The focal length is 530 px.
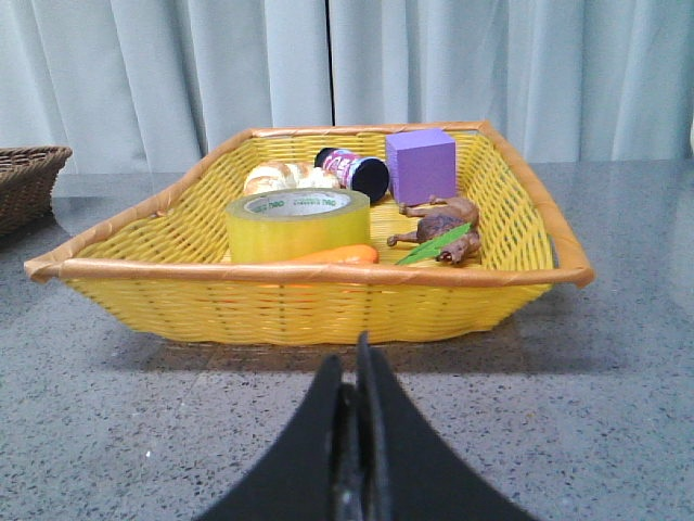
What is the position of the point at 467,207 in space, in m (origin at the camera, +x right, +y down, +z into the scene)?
(0.105, -0.034, 0.449)

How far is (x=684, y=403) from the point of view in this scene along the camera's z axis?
256 millimetres

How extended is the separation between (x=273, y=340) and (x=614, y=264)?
10.49 inches

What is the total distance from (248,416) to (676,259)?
34.0 cm

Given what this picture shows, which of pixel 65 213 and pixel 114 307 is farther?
pixel 65 213

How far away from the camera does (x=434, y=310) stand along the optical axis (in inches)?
11.08

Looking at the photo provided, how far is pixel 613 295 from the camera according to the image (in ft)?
1.18

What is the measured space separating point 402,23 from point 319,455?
2.284 feet

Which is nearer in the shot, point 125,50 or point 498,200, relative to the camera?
point 498,200

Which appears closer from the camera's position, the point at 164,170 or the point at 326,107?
the point at 326,107

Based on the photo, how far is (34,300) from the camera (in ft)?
1.33

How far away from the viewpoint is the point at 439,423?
0.25 m

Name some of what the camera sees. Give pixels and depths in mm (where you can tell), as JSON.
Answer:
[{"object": "purple block", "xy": [420, 166], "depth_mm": 518}, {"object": "dark can", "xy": [351, 172], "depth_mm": 525}, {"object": "tape", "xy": [298, 224], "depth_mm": 358}, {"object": "brown toy", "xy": [438, 226]}, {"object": "carrot", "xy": [331, 255]}, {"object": "yellow basket", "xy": [325, 304], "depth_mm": 284}]

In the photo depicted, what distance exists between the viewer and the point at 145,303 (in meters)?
0.30

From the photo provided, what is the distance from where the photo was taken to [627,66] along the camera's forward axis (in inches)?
26.34

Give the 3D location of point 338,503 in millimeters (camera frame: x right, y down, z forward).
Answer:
(-1, 32, 67)

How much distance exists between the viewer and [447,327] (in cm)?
29.5

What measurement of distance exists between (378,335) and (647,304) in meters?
0.18
